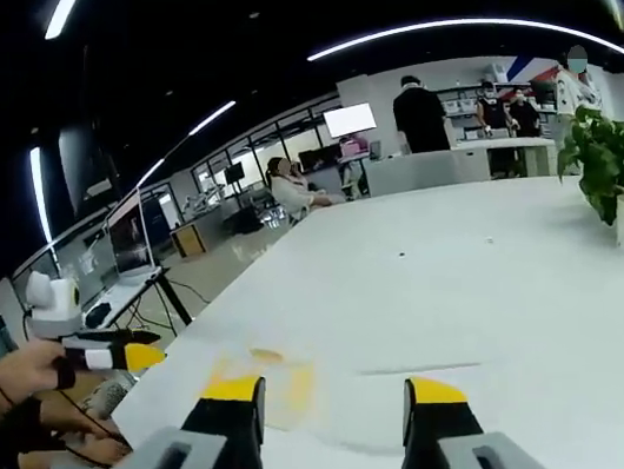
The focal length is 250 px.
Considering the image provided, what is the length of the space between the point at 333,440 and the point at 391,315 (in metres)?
0.214

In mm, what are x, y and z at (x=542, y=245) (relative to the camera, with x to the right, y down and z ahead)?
(469, 8, 343)

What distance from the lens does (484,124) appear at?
267.7 cm

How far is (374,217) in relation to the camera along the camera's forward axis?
0.832 metres

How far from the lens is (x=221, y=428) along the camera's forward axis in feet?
0.188

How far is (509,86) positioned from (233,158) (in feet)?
17.757

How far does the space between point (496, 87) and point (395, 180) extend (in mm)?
3557

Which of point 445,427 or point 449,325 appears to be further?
point 449,325

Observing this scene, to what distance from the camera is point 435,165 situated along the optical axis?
3.103 ft

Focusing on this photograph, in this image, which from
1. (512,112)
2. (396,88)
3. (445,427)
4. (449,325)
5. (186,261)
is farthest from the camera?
(186,261)

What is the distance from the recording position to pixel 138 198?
0.552m

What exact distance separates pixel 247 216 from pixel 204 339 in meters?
4.042

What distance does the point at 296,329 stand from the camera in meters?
0.409

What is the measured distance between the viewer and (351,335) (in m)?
0.349

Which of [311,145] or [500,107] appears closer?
[500,107]

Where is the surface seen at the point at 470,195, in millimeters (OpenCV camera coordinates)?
(562, -156, 750)

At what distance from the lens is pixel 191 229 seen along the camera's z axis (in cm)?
405.3

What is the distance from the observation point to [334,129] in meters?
2.548

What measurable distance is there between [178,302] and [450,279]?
0.842m

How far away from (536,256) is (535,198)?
39.5 centimetres

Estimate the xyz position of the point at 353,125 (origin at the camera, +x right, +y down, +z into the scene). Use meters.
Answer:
(0.437, -1.210, 2.513)

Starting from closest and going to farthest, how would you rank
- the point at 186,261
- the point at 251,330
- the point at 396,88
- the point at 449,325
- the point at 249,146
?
1. the point at 449,325
2. the point at 251,330
3. the point at 396,88
4. the point at 186,261
5. the point at 249,146

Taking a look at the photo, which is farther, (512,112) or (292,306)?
(512,112)
